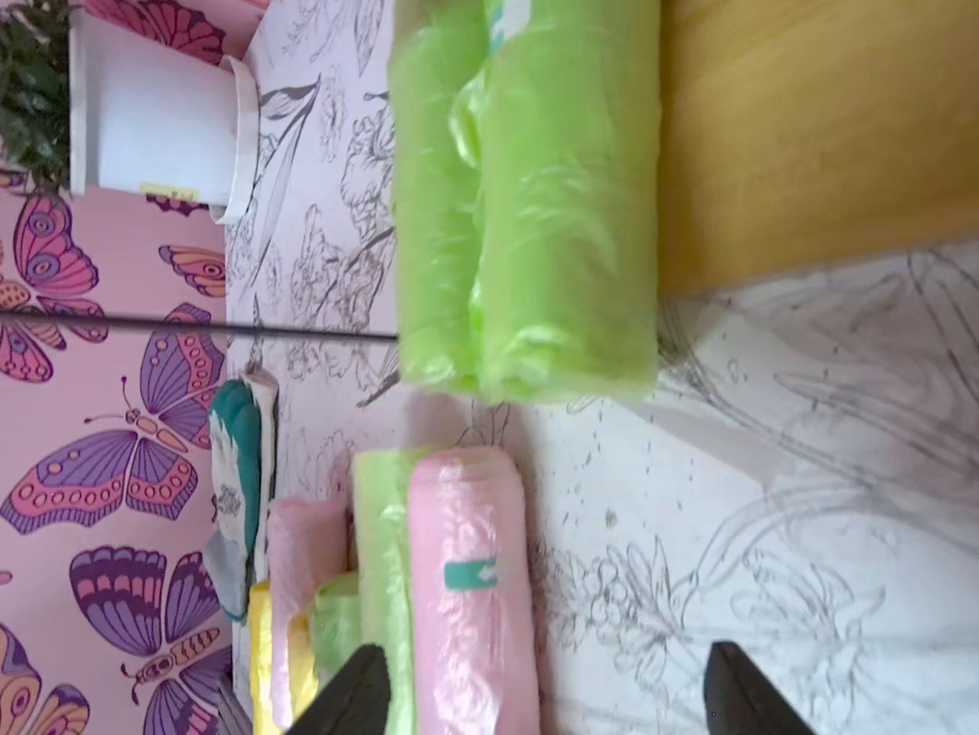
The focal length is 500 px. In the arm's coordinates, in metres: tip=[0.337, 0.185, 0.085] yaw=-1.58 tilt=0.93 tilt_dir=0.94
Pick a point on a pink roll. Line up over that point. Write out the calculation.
Pink roll: pixel (475, 662)
Going straight down, the gripper lands at: (744, 577)
Offset right in the image ≈ -0.082 m
Offset up in the image ≈ -0.041 m
Image right, in the arm's axes = (cos(yaw), sin(yaw)) = (cos(-1.58), sin(-1.58)) = (-0.009, -1.000)
Image up, in the arm's axes = (-sin(yaw), cos(yaw)) = (1.000, -0.009)
Move = offset right × image right + offset up × image up = -0.082 × (-0.009, -1.000) + (-0.041) × (1.000, -0.009) = (-0.040, 0.082) m
Target = tip + move = (0.337, 0.185) + (-0.040, 0.082) = (0.297, 0.267) m
Length of the move = √((-0.040)² + 0.082²) = 0.091 m
Lined up before the move (within 0.02 m)? 0.091 ≥ 0.02, so no
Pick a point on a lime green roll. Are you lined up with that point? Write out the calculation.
Lime green roll: pixel (380, 466)
Going straight down, the gripper lands at: (744, 577)
Offset right in the image ≈ -0.155 m
Offset up in the image ≈ 0.019 m
Image right, in the arm's axes = (cos(yaw), sin(yaw)) = (cos(-1.58), sin(-1.58)) = (-0.009, -1.000)
Image up, in the arm's axes = (-sin(yaw), cos(yaw)) = (1.000, -0.009)
Move = offset right × image right + offset up × image up = -0.155 × (-0.009, -1.000) + 0.019 × (1.000, -0.009) = (0.020, 0.155) m
Target = tip + move = (0.337, 0.185) + (0.020, 0.155) = (0.357, 0.340) m
Length of the move = √(0.020² + 0.155²) = 0.156 m
Lined up (within 0.02 m)? 0.156 ≥ 0.02, so no
